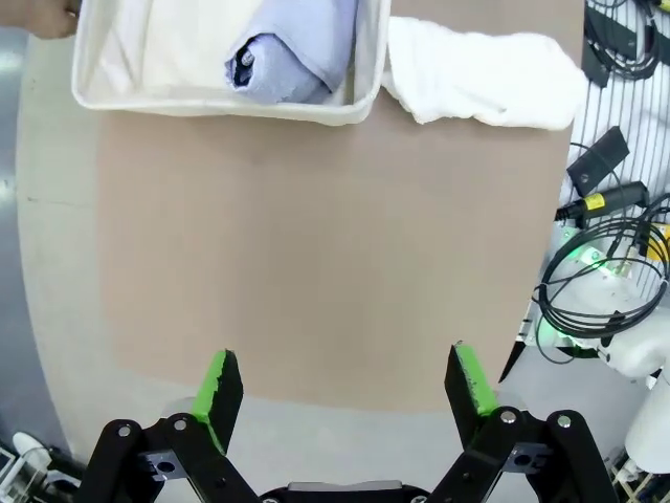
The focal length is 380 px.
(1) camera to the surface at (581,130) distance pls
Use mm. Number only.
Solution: 542
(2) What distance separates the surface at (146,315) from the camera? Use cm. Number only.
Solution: 47.2
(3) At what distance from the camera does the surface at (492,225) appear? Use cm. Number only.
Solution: 44.3
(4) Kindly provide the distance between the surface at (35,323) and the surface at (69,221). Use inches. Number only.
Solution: 25.4
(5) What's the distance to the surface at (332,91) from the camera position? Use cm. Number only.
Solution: 33.6
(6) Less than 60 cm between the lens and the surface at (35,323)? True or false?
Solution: false
